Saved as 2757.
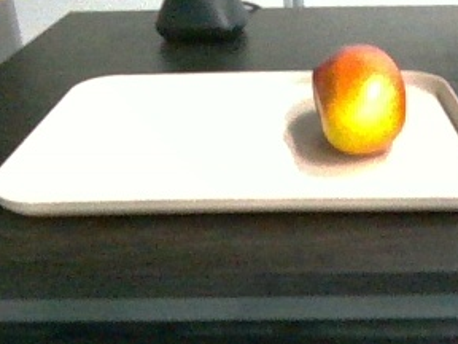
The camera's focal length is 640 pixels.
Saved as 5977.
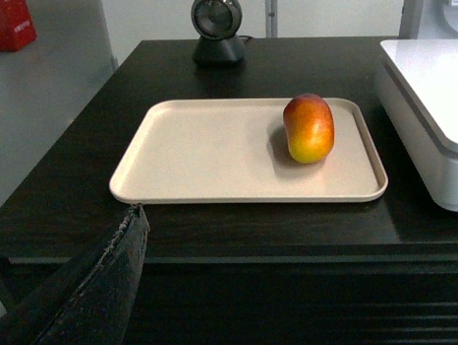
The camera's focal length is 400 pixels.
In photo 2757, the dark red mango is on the right.
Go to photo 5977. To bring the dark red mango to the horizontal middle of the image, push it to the left.
